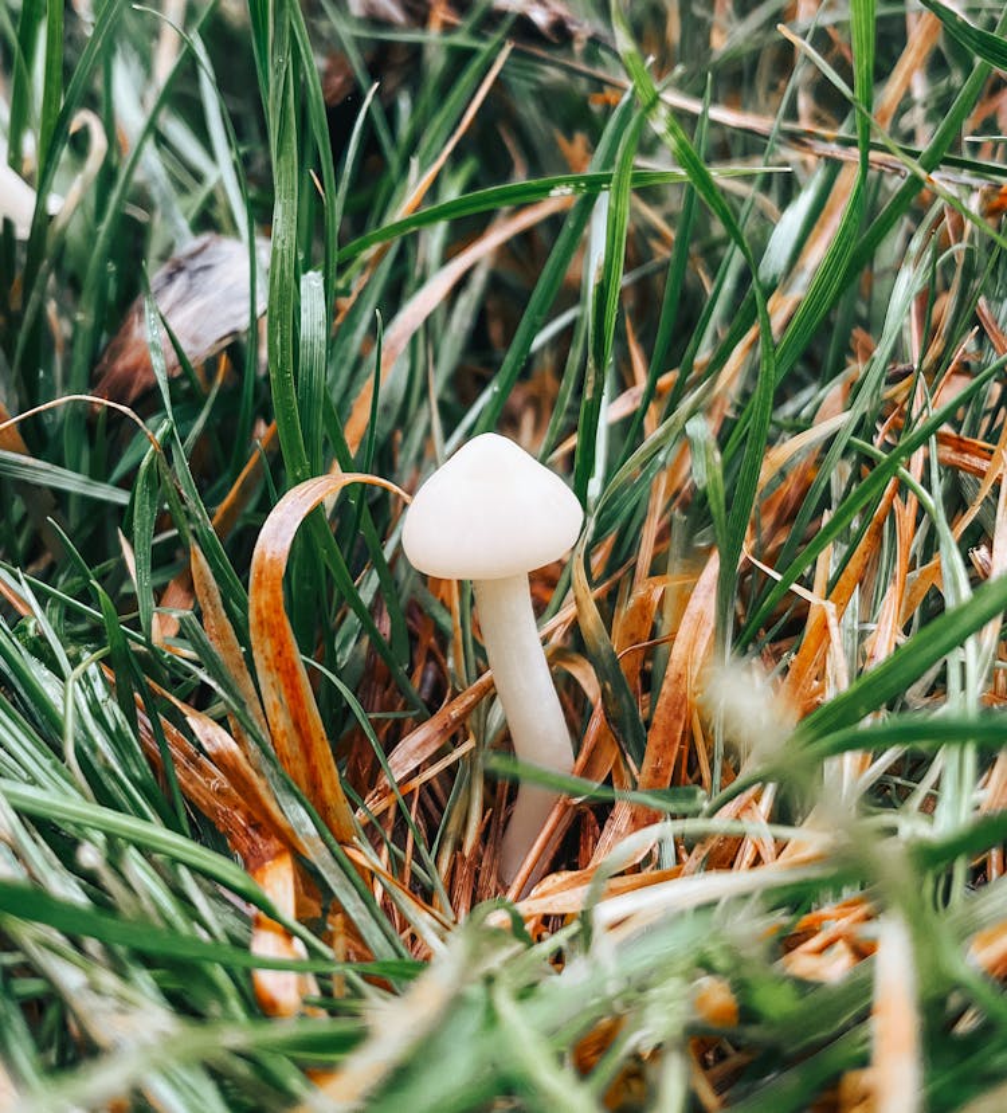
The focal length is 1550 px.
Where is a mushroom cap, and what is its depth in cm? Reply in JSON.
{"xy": [490, 514], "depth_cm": 16.5}
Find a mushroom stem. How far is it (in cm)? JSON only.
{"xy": [524, 706], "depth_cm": 17.9}
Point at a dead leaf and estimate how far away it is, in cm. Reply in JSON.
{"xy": [187, 313], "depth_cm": 21.2}
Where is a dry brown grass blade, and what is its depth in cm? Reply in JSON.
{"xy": [286, 655], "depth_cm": 16.5}
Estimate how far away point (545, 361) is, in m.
0.236
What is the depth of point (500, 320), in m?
0.249
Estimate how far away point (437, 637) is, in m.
0.209
